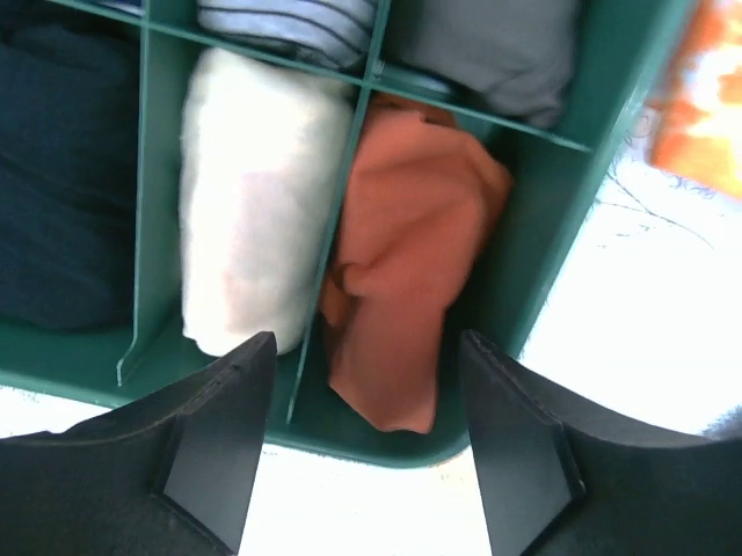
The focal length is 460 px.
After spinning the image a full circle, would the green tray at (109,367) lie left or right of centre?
Left

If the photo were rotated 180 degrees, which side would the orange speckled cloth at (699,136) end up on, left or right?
Left

